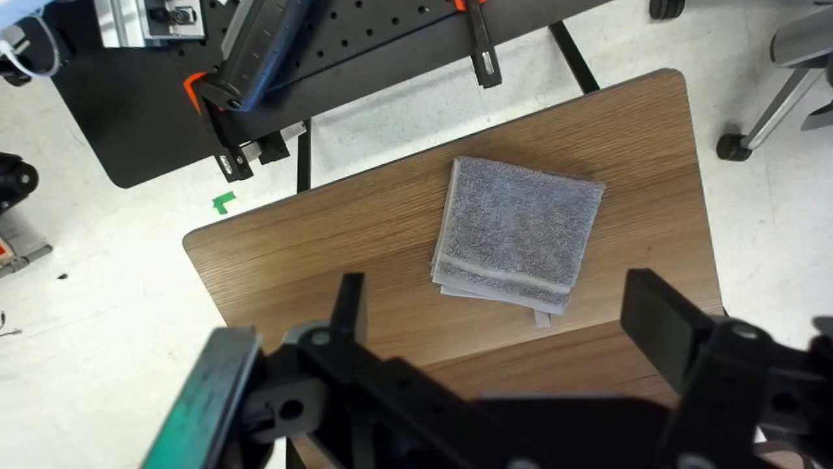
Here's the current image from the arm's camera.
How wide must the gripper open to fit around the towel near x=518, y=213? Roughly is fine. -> 17 centimeters
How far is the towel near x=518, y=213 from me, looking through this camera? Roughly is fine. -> 56 centimeters
